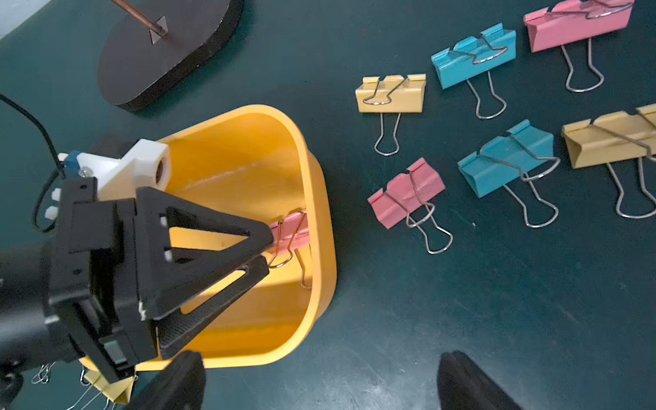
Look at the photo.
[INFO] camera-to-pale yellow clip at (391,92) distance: 22 centimetres.
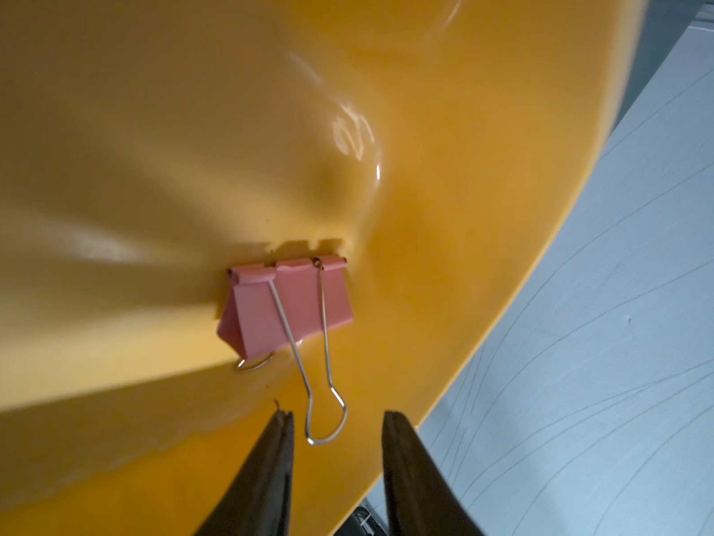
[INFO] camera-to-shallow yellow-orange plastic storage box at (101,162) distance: 6 centimetres.
